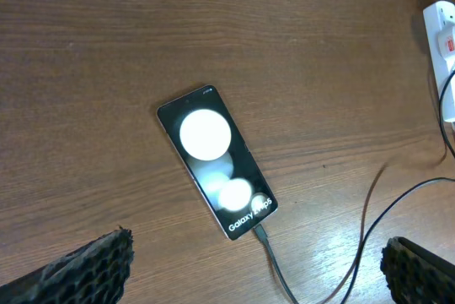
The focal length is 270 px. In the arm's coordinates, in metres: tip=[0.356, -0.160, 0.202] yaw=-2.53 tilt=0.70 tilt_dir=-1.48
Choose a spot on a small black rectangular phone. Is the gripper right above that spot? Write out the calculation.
Small black rectangular phone: at (217, 172)
Where the gripper would land: (182, 208)
Error right in the picture ≈ 0.035 m
Error up in the picture ≈ 0.039 m
Picture right, in the arm's axes = (cos(yaw), sin(yaw)) = (cos(-2.53), sin(-2.53)) = (-0.819, -0.574)
Picture up, in the arm's axes = (-sin(yaw), cos(yaw)) = (0.574, -0.819)
Move = error right × picture right + error up × picture up = 0.035 × (-0.819, -0.574) + 0.039 × (0.574, -0.819) = (-0.006, -0.052) m
New position = tip + move = (0.356, -0.160) + (-0.006, -0.052) = (0.350, -0.212) m
Distance to move = √((-0.006)² + (-0.052)²) = 0.052 m
Lined up (within 0.02 m)? 0.052 ≥ 0.02, so no
